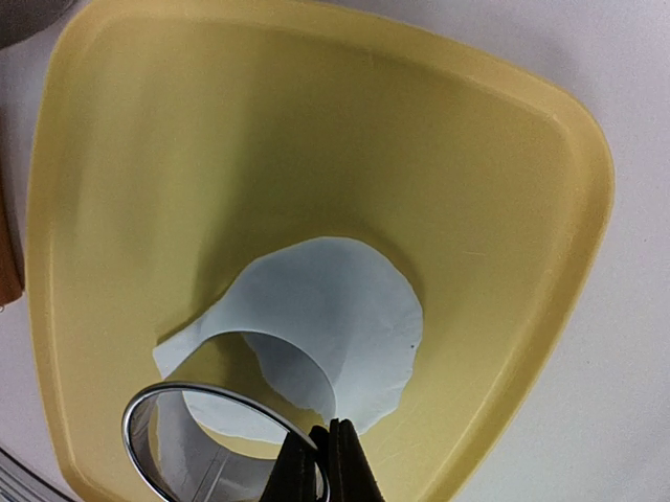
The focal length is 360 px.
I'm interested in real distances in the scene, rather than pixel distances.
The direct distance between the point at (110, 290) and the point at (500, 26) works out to 18.9 cm.
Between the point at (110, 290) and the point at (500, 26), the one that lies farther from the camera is the point at (110, 290).
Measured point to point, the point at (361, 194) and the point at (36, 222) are 14.9 cm apart.
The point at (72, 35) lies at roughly 10.6 cm from the camera.
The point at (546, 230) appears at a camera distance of 11.4 cm.
